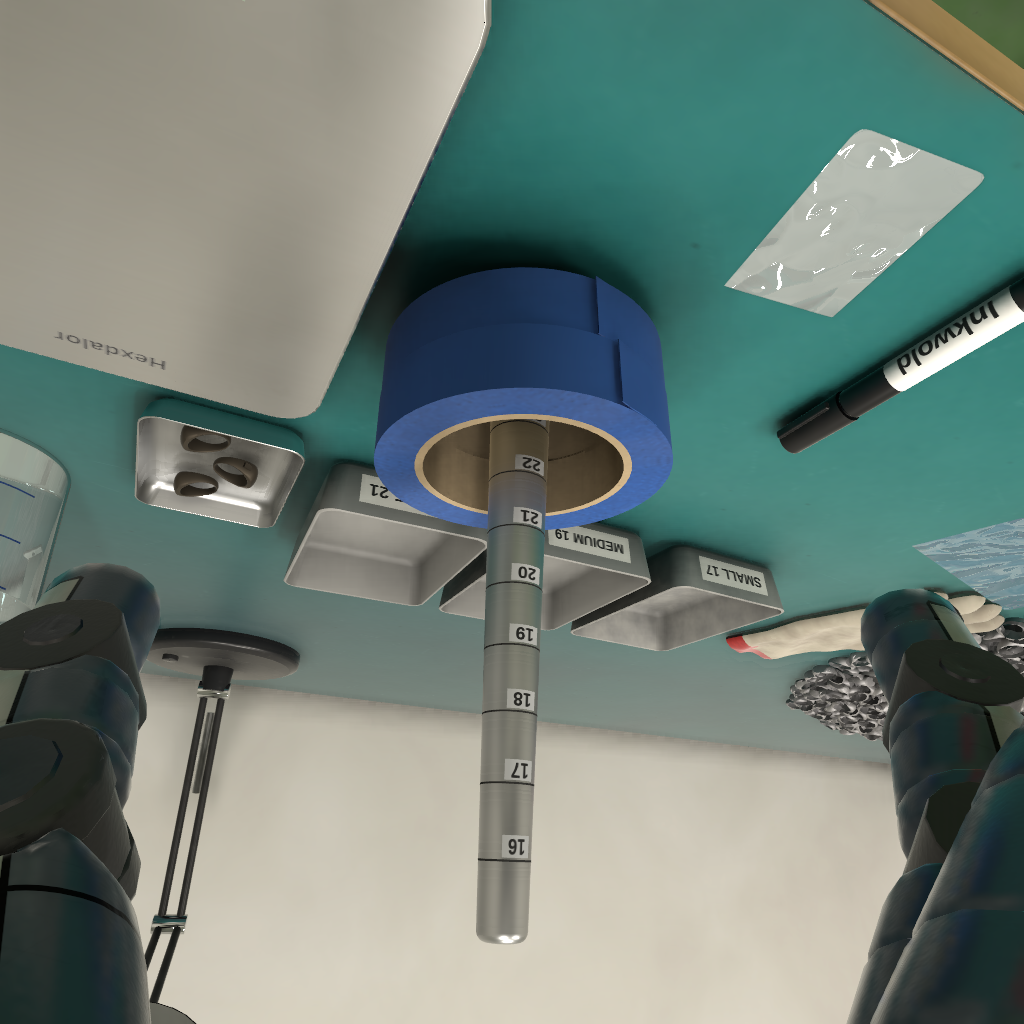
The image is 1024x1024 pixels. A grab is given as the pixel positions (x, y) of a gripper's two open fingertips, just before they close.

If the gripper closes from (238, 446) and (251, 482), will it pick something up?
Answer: Yes

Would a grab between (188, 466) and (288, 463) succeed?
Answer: No

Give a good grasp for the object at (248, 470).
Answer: [[200, 456], [270, 472]]

